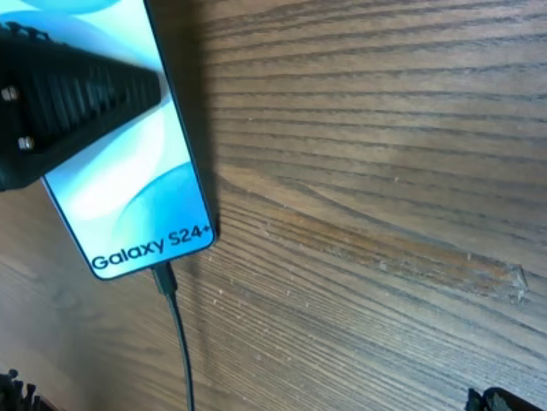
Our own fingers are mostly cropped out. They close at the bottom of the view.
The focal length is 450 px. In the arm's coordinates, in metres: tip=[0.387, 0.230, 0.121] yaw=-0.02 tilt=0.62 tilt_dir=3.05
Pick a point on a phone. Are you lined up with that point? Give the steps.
Phone: at (125, 191)
Spot straight below the gripper: (437, 232)
Offset right in the picture ≈ -0.152 m
Offset up in the picture ≈ 0.003 m
Picture right, in the arm's axes = (cos(yaw), sin(yaw)) = (cos(-0.02), sin(-0.02)) = (1.000, -0.020)
Picture up, in the arm's axes = (-sin(yaw), cos(yaw)) = (0.020, 1.000)
Move = offset right · picture right + offset up · picture up = -0.152 · (1.000, -0.020) + 0.003 · (0.020, 1.000) = (-0.152, 0.006) m
Goal = tip + move = (0.387, 0.230) + (-0.152, 0.006) = (0.235, 0.236) m
Length of the move = √((-0.152)² + 0.006²) = 0.152 m
Lined up (within 0.02 m)? 0.152 ≥ 0.02, so no
